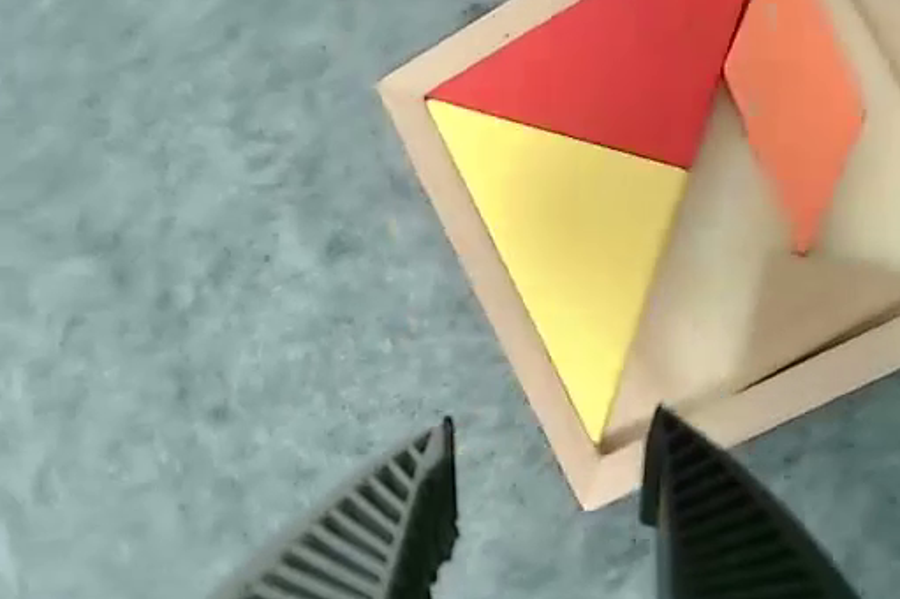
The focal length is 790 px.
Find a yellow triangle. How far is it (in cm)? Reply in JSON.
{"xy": [576, 215], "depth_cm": 19.1}
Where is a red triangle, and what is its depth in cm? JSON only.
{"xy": [619, 74], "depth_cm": 18.9}
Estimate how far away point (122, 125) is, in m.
0.23
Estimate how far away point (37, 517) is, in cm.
23.8
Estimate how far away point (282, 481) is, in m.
0.22
